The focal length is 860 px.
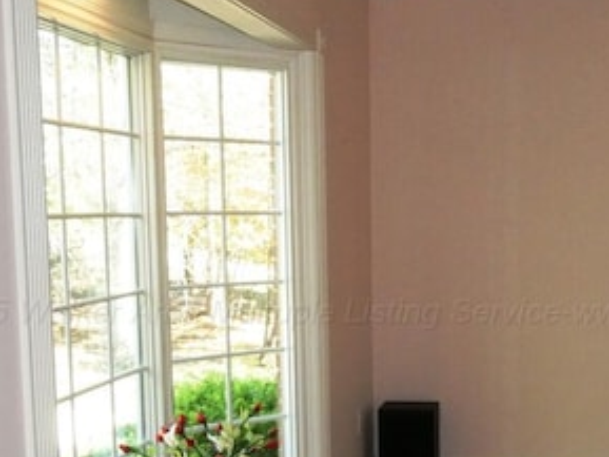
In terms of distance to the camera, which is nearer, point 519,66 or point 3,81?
point 3,81

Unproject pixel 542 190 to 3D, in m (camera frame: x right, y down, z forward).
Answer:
(1.33, -0.22, 4.74)

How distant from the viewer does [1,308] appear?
74.0 inches

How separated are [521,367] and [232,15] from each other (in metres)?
2.62

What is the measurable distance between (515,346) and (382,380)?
80 cm

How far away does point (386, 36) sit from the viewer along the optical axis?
16.3ft

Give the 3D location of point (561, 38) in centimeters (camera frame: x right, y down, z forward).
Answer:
(142, -105, 471)

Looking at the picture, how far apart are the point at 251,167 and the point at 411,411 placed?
1685 mm

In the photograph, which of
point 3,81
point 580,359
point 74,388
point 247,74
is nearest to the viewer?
point 3,81

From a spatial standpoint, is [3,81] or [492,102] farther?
[492,102]

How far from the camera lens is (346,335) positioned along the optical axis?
444cm

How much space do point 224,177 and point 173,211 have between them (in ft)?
0.95

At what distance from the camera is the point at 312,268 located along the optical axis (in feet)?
12.7

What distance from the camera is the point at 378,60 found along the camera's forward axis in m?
4.98

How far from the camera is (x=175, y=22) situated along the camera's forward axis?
12.0ft

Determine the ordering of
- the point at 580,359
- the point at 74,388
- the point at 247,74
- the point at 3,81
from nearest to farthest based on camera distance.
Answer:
the point at 3,81
the point at 74,388
the point at 247,74
the point at 580,359

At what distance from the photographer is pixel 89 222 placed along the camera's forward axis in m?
3.20

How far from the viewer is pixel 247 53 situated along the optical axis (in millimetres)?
3801

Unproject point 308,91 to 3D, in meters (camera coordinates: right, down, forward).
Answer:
(0.03, -0.59, 3.87)

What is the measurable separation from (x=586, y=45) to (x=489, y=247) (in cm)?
123

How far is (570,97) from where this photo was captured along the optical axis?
15.4ft

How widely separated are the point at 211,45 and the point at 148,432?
5.22ft
